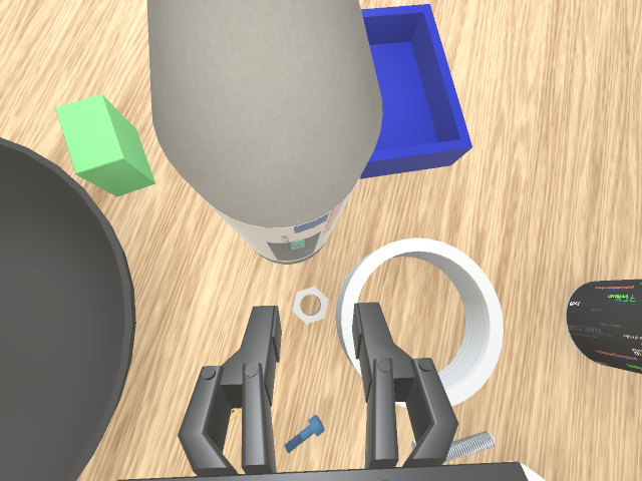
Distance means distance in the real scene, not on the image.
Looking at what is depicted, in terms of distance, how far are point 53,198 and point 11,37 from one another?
0.14 m

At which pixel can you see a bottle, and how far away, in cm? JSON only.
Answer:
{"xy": [266, 112], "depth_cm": 4.6}

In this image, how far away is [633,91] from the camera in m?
0.23

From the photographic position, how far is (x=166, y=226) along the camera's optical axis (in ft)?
0.59

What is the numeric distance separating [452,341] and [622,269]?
0.13m

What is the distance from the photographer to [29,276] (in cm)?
16.4

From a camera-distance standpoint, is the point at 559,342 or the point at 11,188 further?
the point at 559,342

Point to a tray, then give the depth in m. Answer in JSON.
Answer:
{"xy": [413, 93], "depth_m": 0.208}

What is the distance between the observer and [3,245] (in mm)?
165

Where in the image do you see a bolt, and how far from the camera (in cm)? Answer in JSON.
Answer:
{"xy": [306, 433], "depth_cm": 15.7}

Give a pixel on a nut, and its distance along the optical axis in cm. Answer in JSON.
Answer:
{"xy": [316, 316], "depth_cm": 16.6}

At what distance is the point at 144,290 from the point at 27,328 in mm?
62

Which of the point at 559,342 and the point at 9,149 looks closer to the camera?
the point at 9,149

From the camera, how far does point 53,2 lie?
20.2cm

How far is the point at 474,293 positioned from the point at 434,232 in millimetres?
45

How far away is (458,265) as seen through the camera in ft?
0.54

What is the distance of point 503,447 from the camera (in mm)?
171

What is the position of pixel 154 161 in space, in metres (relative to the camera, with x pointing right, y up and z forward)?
(-0.108, 0.051, 0.186)

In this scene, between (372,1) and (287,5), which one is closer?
(287,5)

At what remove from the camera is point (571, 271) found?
0.640 ft

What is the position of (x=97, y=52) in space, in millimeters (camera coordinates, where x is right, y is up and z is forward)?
(-154, 130, 198)

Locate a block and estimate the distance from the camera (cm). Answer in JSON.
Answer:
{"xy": [104, 146], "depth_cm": 15.0}
